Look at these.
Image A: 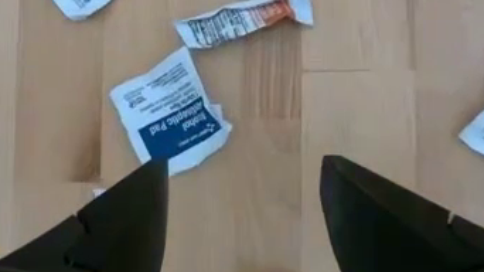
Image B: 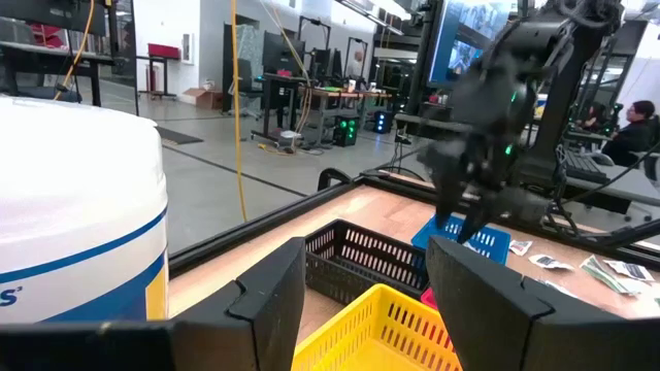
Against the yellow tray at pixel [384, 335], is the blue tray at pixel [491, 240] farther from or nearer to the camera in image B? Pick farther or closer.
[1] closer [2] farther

[2] farther

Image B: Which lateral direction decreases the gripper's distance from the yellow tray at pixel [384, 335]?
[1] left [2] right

[2] right

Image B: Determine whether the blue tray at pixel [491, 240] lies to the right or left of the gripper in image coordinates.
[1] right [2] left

[1] right

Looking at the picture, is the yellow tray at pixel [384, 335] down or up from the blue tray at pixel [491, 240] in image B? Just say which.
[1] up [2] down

[2] down

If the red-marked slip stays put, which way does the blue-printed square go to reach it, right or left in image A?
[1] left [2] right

[2] right

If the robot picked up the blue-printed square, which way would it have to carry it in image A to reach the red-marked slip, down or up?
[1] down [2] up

[2] up

